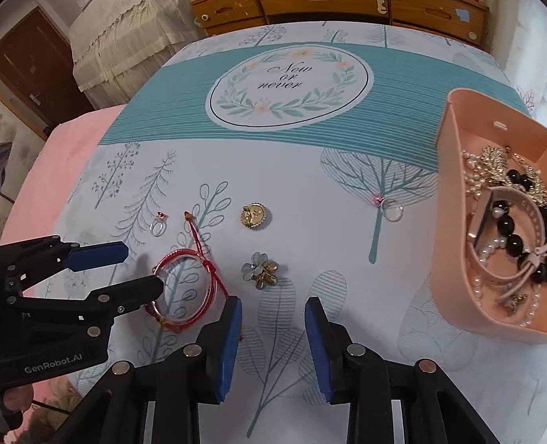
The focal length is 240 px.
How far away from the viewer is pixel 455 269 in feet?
0.296

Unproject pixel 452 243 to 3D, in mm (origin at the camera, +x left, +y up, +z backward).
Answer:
(-94, -9, -102)

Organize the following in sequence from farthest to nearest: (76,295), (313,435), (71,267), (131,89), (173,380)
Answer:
(131,89), (76,295), (71,267), (313,435), (173,380)

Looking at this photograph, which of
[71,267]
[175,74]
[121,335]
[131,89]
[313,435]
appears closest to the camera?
[313,435]

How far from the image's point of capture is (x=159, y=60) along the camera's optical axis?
3.314 feet

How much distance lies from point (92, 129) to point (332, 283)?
3.608ft

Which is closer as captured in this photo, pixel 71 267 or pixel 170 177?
pixel 71 267

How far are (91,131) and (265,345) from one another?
3.514 ft

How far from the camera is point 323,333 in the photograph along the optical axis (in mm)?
85

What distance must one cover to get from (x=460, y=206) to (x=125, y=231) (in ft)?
0.906

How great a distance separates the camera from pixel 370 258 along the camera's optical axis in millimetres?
144

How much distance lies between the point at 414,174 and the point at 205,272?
0.175 metres

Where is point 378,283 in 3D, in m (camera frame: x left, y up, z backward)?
(-0.065, -0.037, -0.135)

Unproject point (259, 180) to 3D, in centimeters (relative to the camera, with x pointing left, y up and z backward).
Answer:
(1.1, 3.4, -19.3)

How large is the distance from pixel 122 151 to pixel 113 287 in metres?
0.257

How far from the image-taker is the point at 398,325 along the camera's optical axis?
121 millimetres

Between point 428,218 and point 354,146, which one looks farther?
point 354,146

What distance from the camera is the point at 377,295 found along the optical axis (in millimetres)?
132

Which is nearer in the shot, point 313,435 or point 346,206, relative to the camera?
point 313,435

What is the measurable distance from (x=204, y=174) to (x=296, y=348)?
16.6cm

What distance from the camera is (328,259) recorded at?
0.151 m

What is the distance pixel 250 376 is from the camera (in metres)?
0.129

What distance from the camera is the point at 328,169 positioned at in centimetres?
18.1
